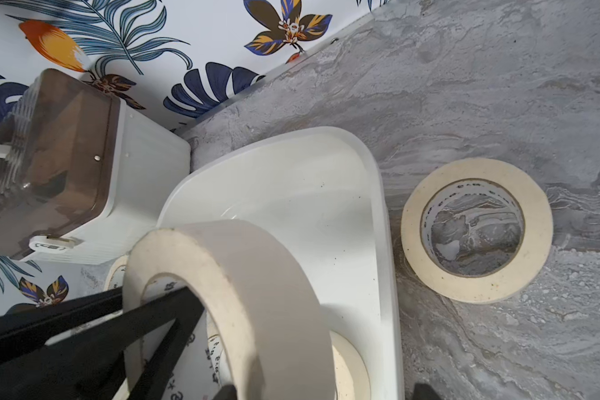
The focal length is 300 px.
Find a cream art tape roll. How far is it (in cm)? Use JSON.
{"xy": [477, 175], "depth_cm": 25.9}
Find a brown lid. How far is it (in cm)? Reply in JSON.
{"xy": [42, 191], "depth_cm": 39.0}
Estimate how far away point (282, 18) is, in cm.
45.1
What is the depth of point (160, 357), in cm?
15.6
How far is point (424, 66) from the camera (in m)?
0.353
